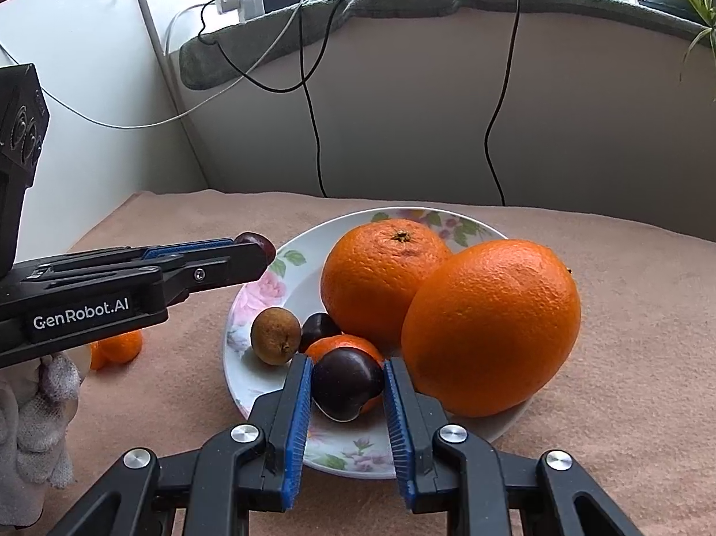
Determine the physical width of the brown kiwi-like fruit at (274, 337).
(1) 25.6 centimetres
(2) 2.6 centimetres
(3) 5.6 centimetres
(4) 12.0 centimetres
2
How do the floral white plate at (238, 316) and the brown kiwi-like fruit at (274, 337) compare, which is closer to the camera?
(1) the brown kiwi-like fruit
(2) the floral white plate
1
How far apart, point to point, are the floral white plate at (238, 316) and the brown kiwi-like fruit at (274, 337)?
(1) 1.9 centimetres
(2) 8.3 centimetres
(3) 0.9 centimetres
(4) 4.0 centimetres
4
